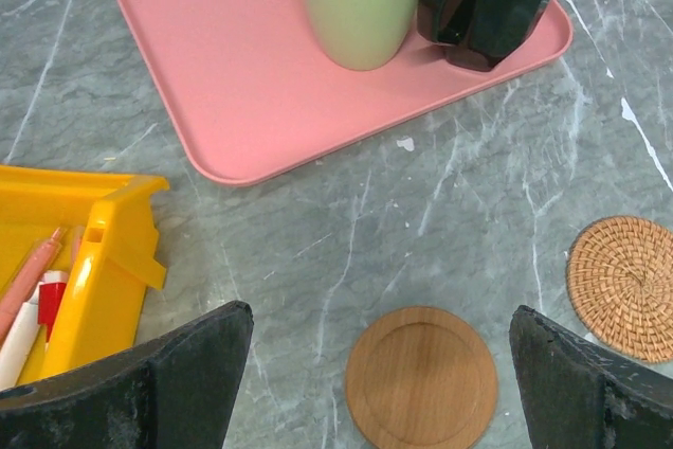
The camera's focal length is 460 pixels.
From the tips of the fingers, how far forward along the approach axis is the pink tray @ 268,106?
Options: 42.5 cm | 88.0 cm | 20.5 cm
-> 20.5 cm
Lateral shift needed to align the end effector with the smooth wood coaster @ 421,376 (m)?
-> right: 0.020 m
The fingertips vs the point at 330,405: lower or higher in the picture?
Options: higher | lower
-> higher
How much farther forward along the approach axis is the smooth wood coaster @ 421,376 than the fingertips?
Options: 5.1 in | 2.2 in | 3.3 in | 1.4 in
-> 1.4 in
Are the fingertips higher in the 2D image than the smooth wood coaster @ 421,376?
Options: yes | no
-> yes
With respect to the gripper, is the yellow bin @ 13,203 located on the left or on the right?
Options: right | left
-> left
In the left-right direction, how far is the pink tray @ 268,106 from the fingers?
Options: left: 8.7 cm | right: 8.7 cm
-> left: 8.7 cm
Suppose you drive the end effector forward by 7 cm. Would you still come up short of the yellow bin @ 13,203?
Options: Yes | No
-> Yes
